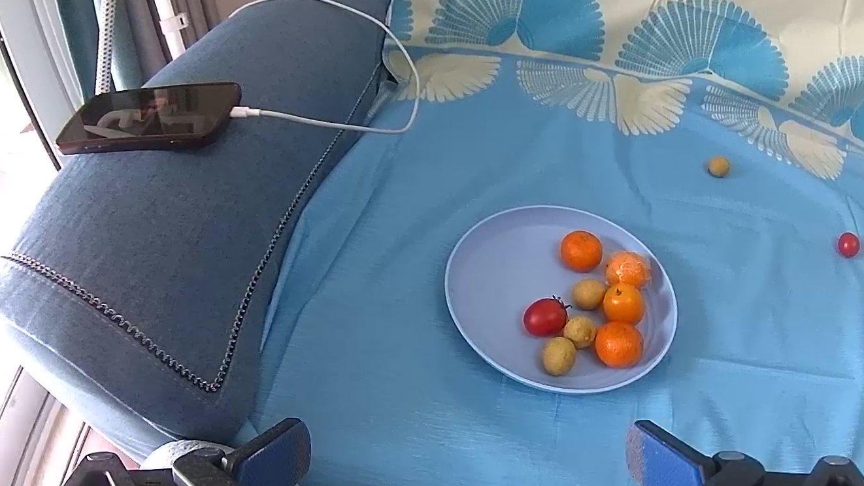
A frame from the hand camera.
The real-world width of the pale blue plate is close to 20 cm.
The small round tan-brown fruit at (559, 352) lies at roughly 36 cm from the camera.
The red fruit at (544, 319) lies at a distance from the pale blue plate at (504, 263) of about 8 cm.
